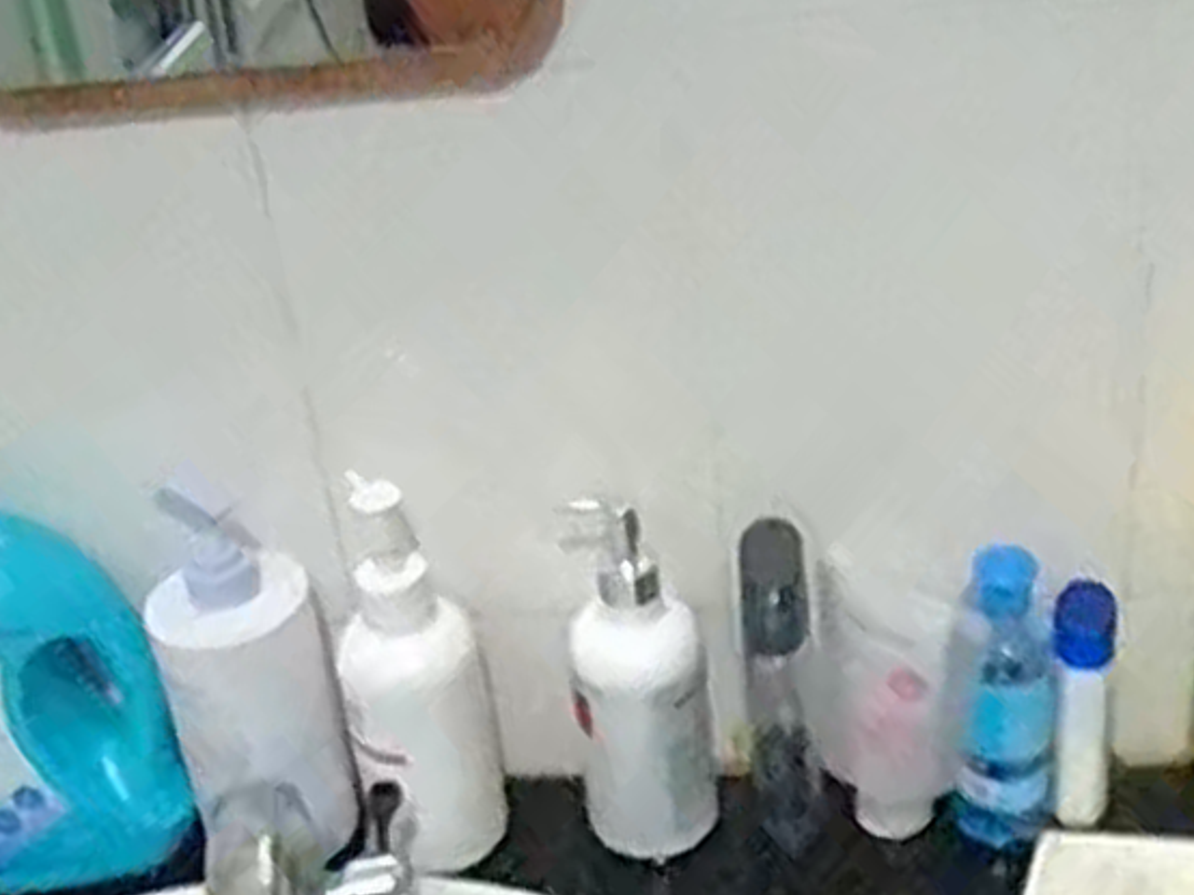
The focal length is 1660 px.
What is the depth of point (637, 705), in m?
0.804
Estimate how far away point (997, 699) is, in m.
0.786
